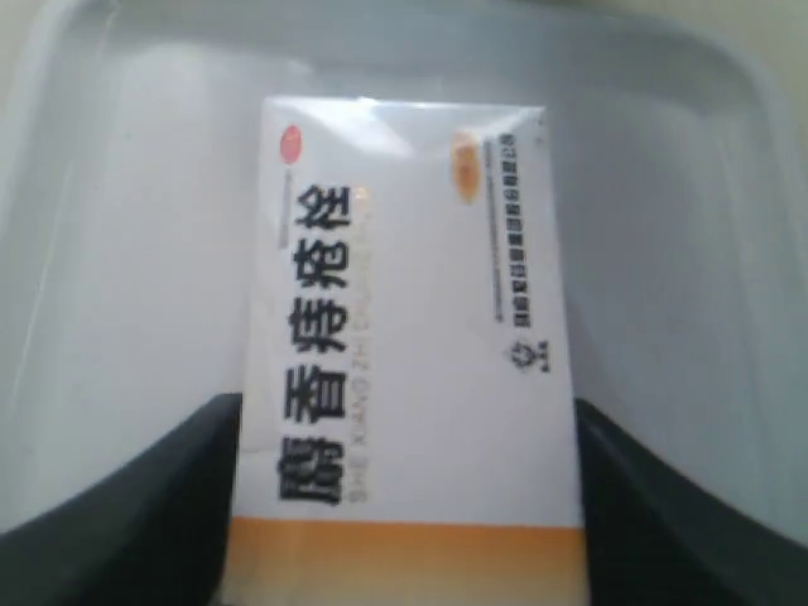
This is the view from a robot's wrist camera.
> Point to the tray, then give the depth in centimeters. Format: JSON
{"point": [683, 188], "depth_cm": 16.2}
